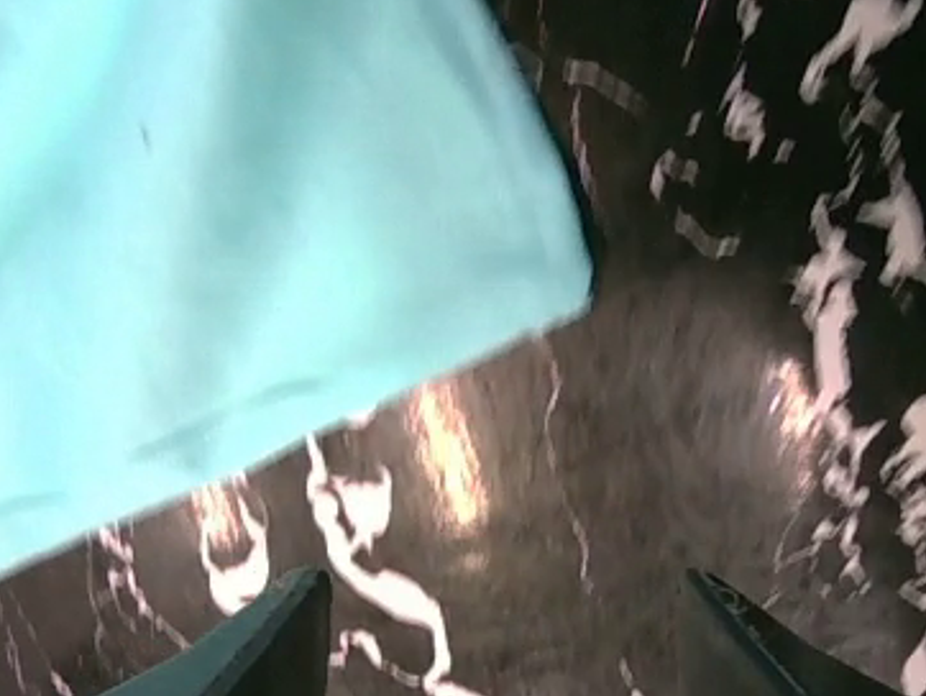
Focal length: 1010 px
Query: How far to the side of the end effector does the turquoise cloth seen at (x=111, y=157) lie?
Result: 0.087 m to the left.
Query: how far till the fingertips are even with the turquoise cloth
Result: Approximately 0.113 m.
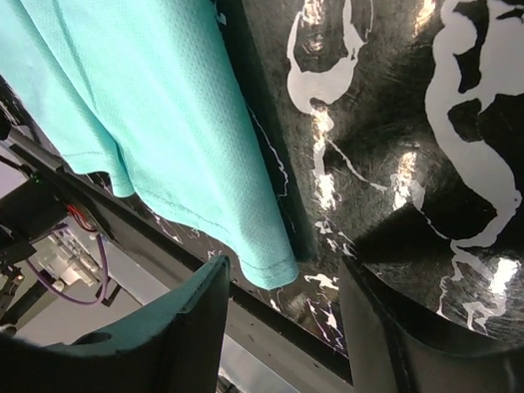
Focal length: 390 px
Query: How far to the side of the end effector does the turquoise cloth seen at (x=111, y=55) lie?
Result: 0.067 m to the left.
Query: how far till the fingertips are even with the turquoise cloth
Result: Approximately 0.064 m.
